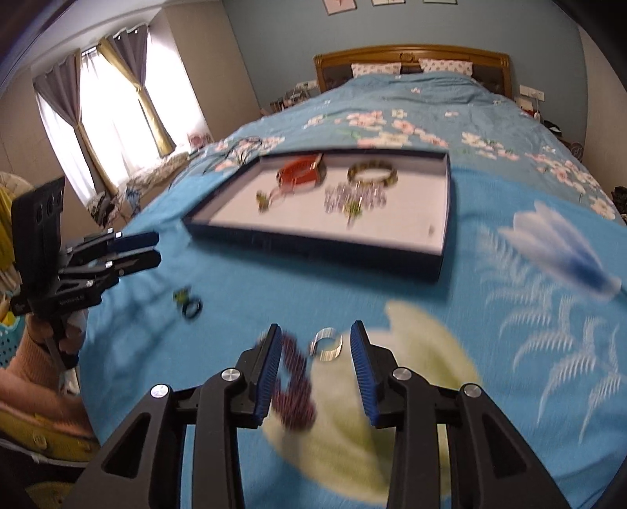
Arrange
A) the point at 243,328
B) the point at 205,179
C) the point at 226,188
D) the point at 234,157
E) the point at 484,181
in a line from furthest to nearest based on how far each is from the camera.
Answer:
the point at 234,157 > the point at 205,179 > the point at 226,188 > the point at 484,181 > the point at 243,328

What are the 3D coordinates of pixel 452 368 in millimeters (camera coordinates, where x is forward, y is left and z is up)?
(116, -81, -57)

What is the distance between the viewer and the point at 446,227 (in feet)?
0.516

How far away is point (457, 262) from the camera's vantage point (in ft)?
0.547

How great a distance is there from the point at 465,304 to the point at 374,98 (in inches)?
46.96

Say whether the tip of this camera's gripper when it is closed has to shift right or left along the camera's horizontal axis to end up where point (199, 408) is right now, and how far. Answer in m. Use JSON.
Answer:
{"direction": "left", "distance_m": 0.036}

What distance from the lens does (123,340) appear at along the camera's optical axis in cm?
19.4

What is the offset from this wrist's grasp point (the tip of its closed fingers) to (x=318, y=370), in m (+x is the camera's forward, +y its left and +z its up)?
(0.010, -0.001, -0.024)

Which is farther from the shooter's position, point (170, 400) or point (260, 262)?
point (260, 262)

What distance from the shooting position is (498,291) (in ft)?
0.455

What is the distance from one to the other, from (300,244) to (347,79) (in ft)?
7.537

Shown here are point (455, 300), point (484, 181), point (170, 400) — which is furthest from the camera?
point (484, 181)

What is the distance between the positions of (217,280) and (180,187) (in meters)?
0.408

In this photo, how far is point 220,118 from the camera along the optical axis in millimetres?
2094

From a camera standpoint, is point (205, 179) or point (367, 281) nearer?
point (367, 281)

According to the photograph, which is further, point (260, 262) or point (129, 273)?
point (260, 262)

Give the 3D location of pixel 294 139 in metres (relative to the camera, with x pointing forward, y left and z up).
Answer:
(0.621, 0.058, 0.381)

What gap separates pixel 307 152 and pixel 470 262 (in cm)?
27.5

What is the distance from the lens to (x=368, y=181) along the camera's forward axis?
26.0cm

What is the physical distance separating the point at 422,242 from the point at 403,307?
0.223ft

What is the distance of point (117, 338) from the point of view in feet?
0.649

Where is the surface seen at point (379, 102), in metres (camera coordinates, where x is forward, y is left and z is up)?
(0.835, -0.285, 0.739)

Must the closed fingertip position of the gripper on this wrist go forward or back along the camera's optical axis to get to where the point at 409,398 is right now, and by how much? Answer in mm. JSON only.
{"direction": "back", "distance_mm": 66}

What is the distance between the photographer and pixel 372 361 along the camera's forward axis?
86 millimetres

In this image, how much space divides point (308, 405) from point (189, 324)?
13.0 centimetres

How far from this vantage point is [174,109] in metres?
1.810

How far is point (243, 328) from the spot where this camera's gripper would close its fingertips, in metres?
0.072
